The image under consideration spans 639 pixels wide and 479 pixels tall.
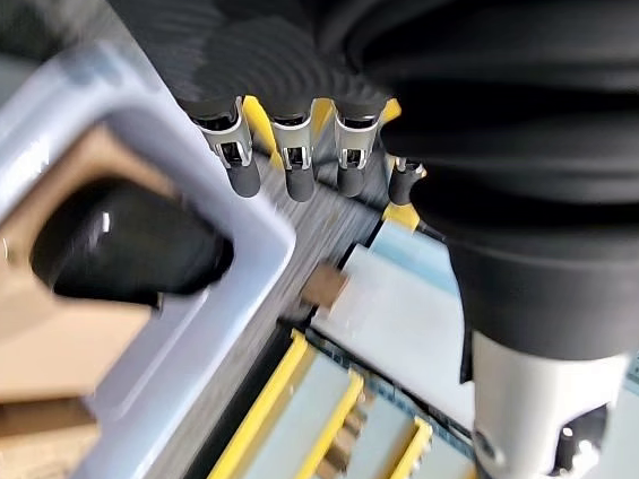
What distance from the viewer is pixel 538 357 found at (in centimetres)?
6.2

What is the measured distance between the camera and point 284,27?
69 millimetres

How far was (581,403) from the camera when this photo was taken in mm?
63

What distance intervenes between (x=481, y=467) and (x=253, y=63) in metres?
0.106

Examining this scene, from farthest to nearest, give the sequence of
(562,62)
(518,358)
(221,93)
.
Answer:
(221,93) → (518,358) → (562,62)

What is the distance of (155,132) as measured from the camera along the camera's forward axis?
0.293 metres

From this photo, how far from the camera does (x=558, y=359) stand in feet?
0.199

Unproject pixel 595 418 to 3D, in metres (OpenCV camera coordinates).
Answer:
(0.052, 0.034, 0.065)

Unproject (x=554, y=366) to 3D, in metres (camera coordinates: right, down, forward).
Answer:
(0.042, 0.023, 0.061)

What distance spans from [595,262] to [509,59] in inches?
1.22

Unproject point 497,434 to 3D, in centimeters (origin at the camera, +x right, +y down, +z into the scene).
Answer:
(3.8, 4.2, 7.3)

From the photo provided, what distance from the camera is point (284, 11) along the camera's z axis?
65 millimetres

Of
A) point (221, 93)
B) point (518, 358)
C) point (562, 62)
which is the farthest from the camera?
point (221, 93)

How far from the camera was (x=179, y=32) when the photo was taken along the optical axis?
0.242 feet

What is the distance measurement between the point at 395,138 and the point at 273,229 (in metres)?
0.361

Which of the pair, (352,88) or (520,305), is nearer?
(520,305)

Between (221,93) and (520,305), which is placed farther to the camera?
(221,93)

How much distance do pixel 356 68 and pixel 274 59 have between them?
0.065 feet

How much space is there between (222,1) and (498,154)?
5.3cm

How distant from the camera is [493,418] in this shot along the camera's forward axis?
0.238 ft

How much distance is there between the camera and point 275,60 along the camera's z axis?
78 millimetres
